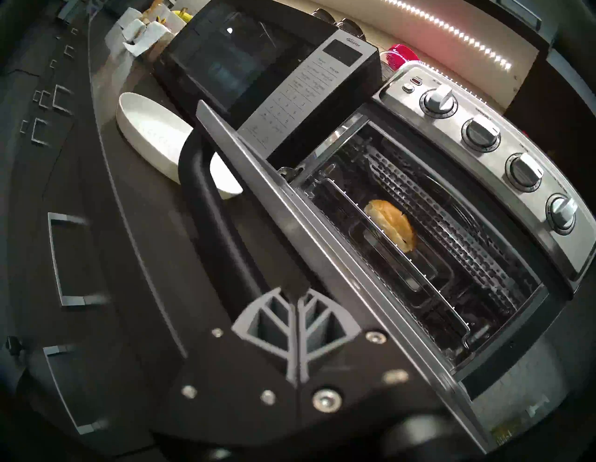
left or right: which way does the black bar handle go to reach the bagel?
A. right
B. left
=> A. right
Is the bagel under 2 inches across?
A. Yes
B. No
=> A. Yes
Tell me whether the black bar handle has to head closer to the camera or farther from the camera to reach the bagel.
A. closer
B. farther
=> B. farther
